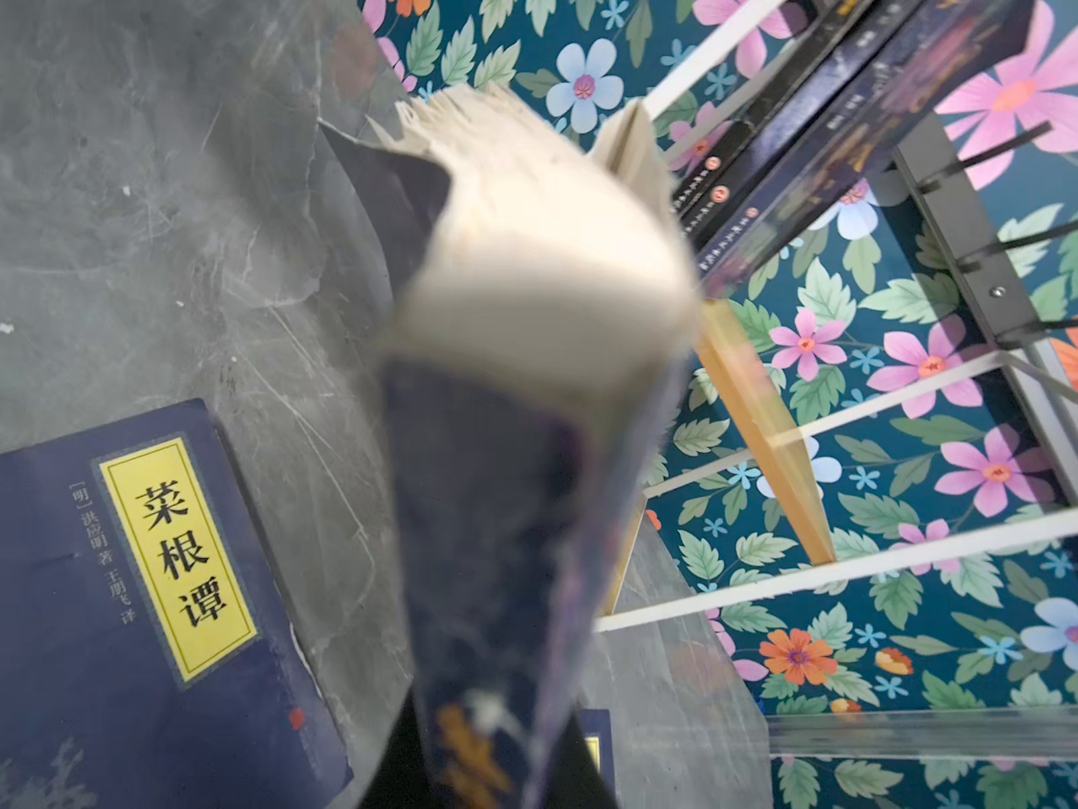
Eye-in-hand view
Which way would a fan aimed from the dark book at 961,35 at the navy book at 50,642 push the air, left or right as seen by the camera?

Left

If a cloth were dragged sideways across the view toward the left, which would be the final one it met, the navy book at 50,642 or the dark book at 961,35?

The navy book

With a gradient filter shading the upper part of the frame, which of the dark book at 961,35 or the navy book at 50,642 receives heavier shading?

The dark book

